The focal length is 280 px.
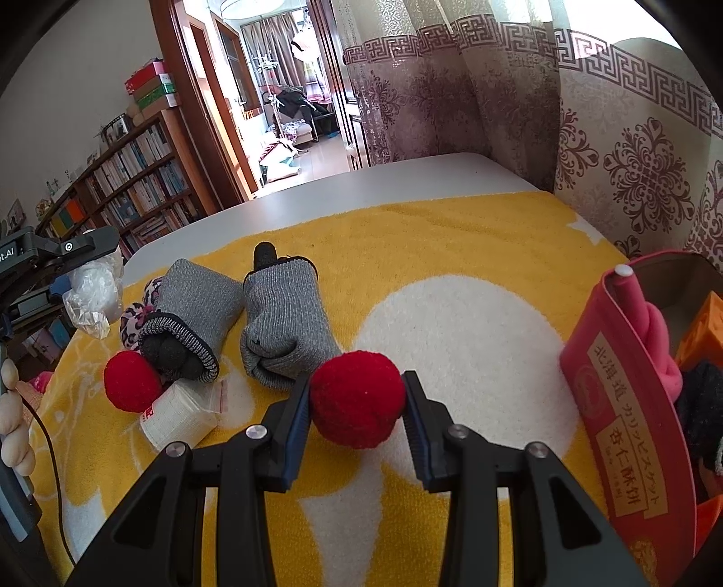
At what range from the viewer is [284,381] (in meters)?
0.15

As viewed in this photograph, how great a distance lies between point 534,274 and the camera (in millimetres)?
182

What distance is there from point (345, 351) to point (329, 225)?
0.577 feet

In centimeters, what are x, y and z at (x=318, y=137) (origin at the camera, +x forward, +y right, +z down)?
(387.6, -60.4, -277.6)

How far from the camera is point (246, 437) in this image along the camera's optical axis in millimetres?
73

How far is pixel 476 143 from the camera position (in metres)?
0.41

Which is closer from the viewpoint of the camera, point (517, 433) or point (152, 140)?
point (517, 433)

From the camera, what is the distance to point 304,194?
413 mm

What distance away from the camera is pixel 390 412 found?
0.10 m

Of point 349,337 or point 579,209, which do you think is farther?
point 579,209

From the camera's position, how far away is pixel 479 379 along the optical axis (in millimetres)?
138

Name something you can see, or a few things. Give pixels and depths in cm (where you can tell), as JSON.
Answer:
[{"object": "red tin", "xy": [633, 407]}, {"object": "white packet", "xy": [179, 418], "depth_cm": 12.3}, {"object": "orange block", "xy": [705, 330]}, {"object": "pink cord", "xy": [651, 325]}]

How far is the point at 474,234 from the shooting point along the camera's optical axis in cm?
23.5

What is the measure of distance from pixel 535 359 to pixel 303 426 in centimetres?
13.2

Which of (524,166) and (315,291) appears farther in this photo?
(524,166)

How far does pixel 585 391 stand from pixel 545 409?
0.081ft

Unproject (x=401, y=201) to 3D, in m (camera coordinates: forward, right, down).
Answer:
(0.315, 0.055, -0.130)

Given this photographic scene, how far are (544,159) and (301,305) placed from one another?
0.40 m
